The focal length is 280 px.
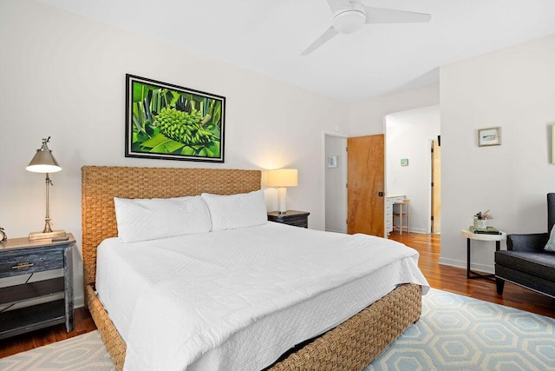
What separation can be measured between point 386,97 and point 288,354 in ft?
15.8

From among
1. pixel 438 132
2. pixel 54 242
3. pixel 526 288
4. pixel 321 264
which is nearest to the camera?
pixel 321 264

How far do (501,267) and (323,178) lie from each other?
2.79 m

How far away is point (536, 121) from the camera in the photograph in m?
3.16

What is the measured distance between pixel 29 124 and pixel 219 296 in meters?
2.34

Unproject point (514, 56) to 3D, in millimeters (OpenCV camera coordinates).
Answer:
(2752, -1499, 3273)

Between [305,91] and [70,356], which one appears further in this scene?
[305,91]

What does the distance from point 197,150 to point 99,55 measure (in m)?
1.28

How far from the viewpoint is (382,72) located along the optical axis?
396 cm

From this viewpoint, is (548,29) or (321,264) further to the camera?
(548,29)

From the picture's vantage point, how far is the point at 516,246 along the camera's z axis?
110 inches

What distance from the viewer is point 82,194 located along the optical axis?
8.29ft

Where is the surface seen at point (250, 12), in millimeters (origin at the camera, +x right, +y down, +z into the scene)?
(-246, -1553, 2539)

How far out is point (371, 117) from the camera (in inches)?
209

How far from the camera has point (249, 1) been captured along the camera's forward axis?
2.38 metres

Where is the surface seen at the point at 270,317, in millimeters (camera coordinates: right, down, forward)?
(-31, 553, 1184)

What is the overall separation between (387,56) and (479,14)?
100 centimetres

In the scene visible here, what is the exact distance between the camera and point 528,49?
3.19 m

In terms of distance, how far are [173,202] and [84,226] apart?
0.77 m

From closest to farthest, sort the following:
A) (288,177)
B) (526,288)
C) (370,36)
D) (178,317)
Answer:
(178,317), (526,288), (370,36), (288,177)

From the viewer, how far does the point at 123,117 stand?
2.80 m

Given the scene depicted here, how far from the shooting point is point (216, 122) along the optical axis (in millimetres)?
3480
